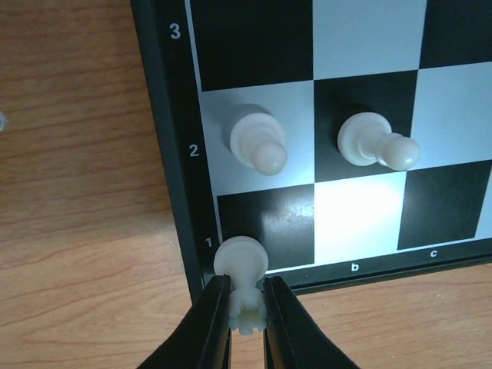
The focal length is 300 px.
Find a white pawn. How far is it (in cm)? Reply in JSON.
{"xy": [367, 141], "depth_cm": 8.4}
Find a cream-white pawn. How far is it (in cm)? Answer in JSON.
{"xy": [241, 259], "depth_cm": 9.3}
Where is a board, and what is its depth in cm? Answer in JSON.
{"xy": [335, 223], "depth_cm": 10.3}
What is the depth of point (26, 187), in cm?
10.2
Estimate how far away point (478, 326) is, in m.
0.158
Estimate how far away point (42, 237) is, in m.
0.110
